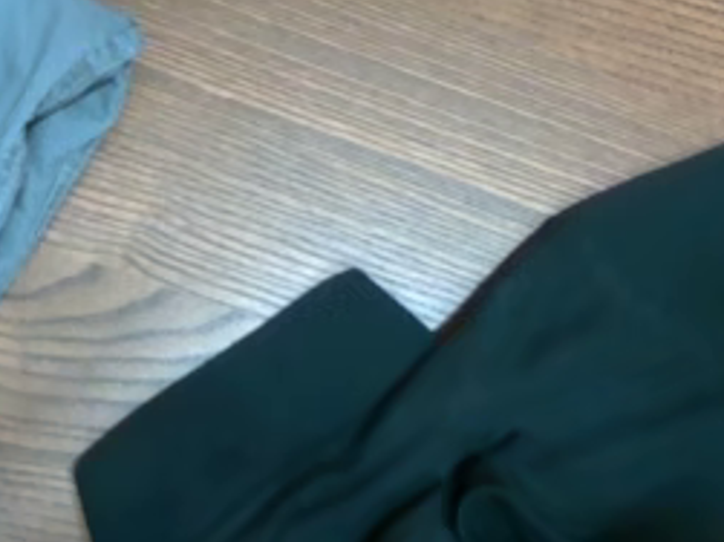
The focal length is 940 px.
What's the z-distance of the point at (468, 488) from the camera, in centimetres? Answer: 39.4 cm
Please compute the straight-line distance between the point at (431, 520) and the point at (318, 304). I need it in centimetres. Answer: 10.3 cm
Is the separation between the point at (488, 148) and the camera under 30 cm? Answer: no
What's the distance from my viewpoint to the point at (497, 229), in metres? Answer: 0.436 m
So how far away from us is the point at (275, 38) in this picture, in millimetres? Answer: 431 mm
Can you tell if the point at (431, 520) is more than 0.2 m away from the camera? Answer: yes
